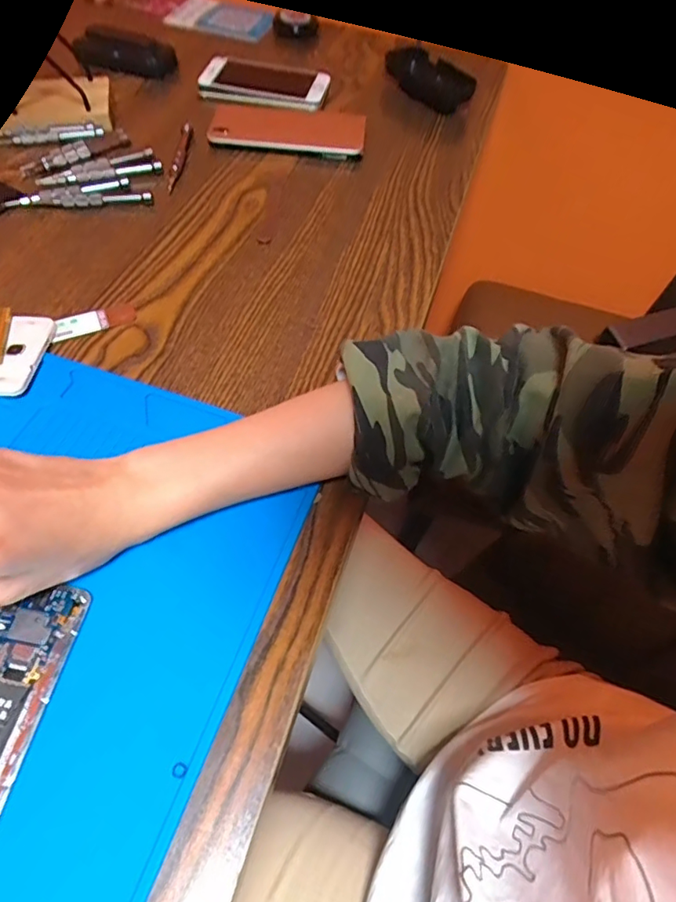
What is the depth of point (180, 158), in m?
0.490
